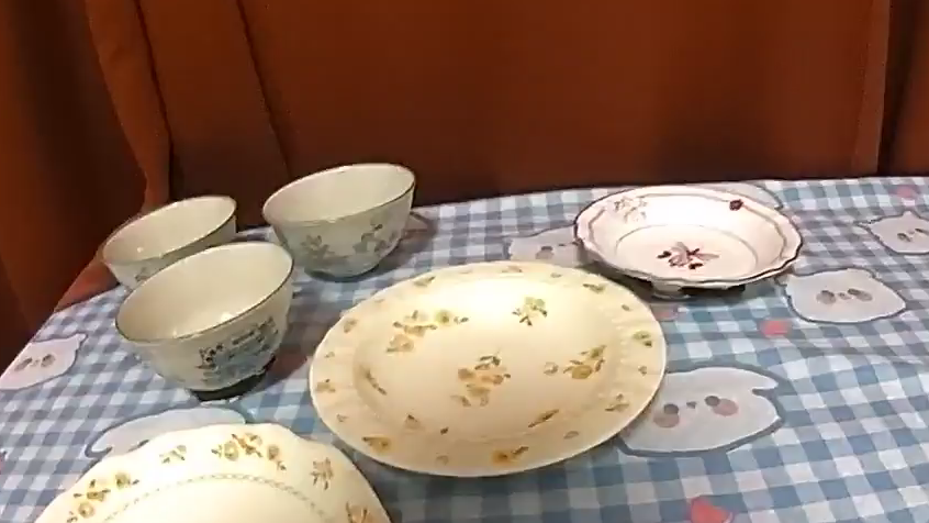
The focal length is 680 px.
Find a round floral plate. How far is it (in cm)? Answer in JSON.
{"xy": [476, 369], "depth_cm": 41.7}
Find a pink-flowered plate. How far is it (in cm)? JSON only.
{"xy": [670, 236], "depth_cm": 55.0}
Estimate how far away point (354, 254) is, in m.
0.50
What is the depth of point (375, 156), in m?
0.61
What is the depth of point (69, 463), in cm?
36.8
